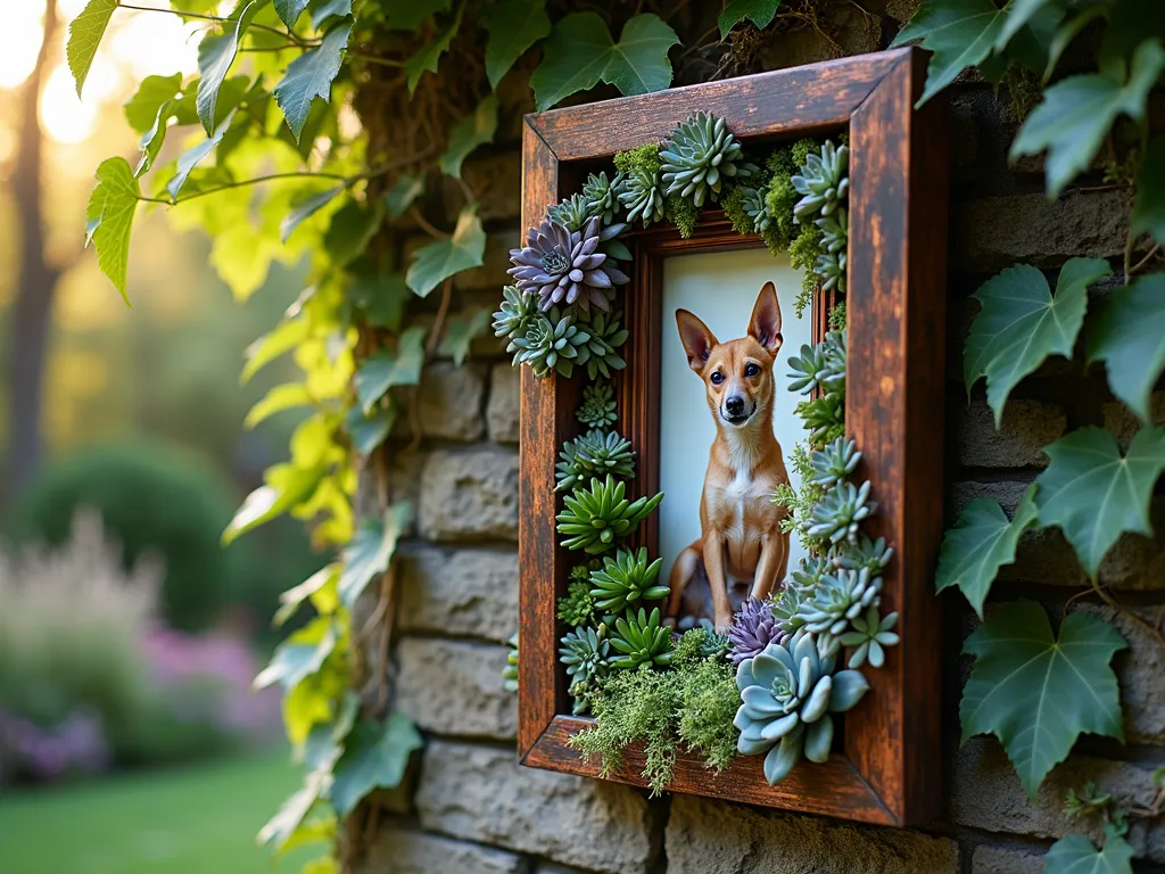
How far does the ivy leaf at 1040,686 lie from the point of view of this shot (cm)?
About 83.9 cm.
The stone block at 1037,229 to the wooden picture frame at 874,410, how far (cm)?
Approximately 14.2 cm.
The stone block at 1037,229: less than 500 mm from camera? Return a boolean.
False
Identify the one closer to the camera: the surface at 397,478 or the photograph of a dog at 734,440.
It's the photograph of a dog at 734,440.
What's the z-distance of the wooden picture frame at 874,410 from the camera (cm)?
The camera is 85.0 cm from the wooden picture frame at 874,410.
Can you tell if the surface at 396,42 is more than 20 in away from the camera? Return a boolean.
True
